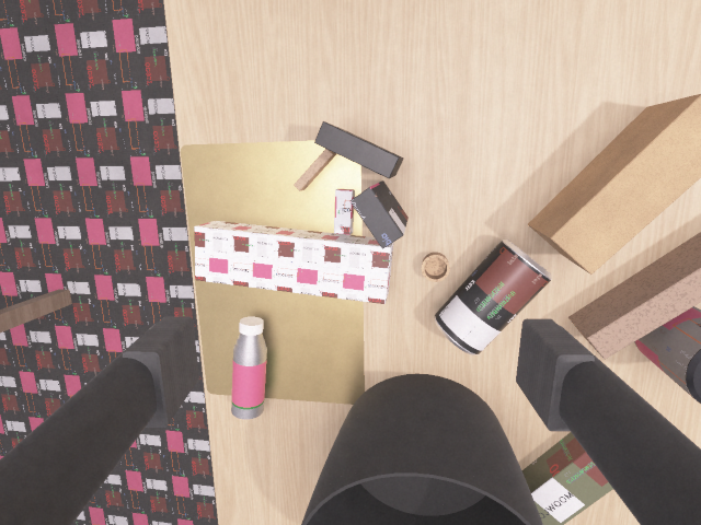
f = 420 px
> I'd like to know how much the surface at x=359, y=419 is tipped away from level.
86°
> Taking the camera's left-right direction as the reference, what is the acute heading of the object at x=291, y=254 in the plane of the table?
4°
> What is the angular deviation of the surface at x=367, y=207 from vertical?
90°
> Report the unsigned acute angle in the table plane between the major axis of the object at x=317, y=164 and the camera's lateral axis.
46°
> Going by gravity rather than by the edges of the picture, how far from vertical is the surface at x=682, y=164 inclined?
90°
